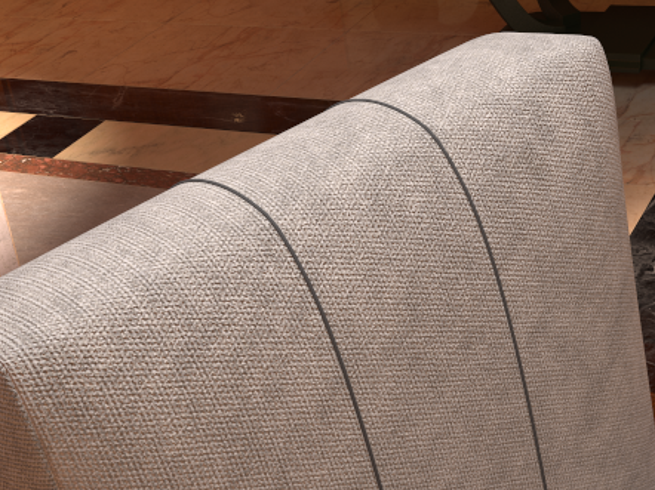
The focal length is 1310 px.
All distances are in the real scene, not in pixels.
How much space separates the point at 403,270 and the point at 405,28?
3.15 meters

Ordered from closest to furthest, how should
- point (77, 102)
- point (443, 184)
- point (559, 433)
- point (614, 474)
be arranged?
point (443, 184) < point (559, 433) < point (614, 474) < point (77, 102)

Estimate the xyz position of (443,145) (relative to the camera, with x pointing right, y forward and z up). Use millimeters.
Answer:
(77, 880, 66)

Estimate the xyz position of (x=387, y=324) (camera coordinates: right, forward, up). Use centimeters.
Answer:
(4, 83, -5)

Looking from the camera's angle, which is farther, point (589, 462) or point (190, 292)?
point (589, 462)

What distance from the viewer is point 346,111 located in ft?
2.96

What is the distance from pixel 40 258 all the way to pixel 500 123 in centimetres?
33

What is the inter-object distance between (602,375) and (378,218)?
26cm

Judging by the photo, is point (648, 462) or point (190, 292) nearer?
point (190, 292)

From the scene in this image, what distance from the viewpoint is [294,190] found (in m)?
0.82

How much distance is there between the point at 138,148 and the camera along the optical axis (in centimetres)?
339

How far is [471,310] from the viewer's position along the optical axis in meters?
0.88

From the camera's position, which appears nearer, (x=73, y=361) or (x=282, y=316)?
(x=73, y=361)

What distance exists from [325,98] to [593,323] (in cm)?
260

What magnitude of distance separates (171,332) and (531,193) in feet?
0.99

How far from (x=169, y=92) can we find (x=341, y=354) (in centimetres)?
299

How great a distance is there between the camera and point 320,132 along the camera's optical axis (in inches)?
34.5

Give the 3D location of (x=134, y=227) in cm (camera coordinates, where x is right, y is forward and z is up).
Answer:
(-12, 79, 1)

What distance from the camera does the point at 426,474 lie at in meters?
0.86

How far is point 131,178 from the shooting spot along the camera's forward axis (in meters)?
3.23

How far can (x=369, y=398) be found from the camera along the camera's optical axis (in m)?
0.82

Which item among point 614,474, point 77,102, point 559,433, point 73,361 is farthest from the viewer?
point 77,102

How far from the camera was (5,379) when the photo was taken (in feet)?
2.27
